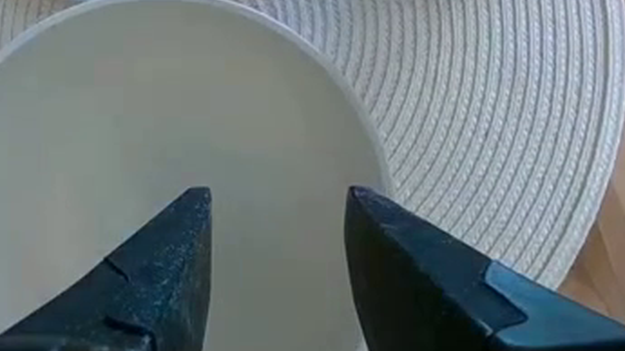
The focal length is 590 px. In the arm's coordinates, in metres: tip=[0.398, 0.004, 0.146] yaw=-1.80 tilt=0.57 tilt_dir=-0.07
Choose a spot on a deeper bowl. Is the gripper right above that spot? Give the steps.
Deeper bowl: at (95, 158)
Going straight down, the gripper lands at: (300, 233)
Error right in the image: about -0.081 m
Error up in the image: about 0.029 m
Image right, in the arm's axes = (cos(yaw), sin(yaw)) = (cos(-1.80), sin(-1.80)) = (-0.227, -0.974)
Image up, in the arm's axes = (-sin(yaw), cos(yaw)) = (0.974, -0.227)
Move = error right * image right + error up * image up = -0.081 * (-0.227, -0.974) + 0.029 * (0.974, -0.227) = (0.047, 0.072) m
Target = tip + move = (0.398, 0.004) + (0.047, 0.072) = (0.445, 0.076) m
Distance to move = sqrt(0.047^2 + 0.072^2) = 0.086 m
Lined up (within 0.02 m)? 0.086 >= 0.02, so no
